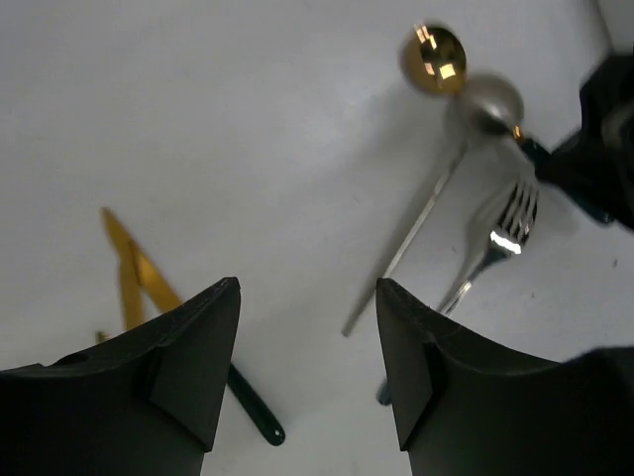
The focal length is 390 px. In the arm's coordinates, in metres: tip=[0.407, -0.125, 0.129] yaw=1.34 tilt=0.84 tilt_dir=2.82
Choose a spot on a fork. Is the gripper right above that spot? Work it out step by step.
Fork: pixel (509, 233)
Going straight down, the gripper lands at: (295, 257)
Gap right in the picture ≈ 0.153 m
Gap up in the picture ≈ 0.015 m
Picture right, in the arm's axes = (cos(yaw), sin(yaw)) = (cos(1.34), sin(1.34)) = (0.229, 0.973)
Picture up, in the arm's axes = (-sin(yaw), cos(yaw)) = (-0.973, 0.229)
Move = gap right × picture right + gap up × picture up = 0.153 × (0.229, 0.973) + 0.015 × (-0.973, 0.229) = (0.020, 0.152) m
Goal = tip + move = (0.407, -0.125) + (0.020, 0.152) = (0.427, 0.027) m
Length of the move = √(0.020² + 0.152²) = 0.153 m
Lined up (within 0.02 m)? 0.153 ≥ 0.02, so no
